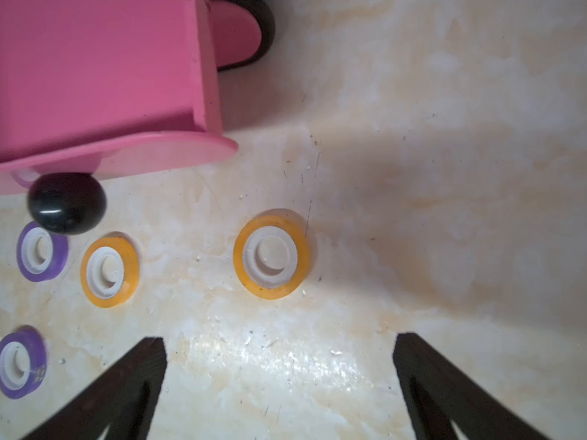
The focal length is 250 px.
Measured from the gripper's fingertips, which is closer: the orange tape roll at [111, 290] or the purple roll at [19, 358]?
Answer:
The orange tape roll.
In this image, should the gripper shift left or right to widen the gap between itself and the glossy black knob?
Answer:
Right.
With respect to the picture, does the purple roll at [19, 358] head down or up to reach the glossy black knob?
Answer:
Up.
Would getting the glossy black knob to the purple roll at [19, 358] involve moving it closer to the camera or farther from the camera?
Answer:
Farther.
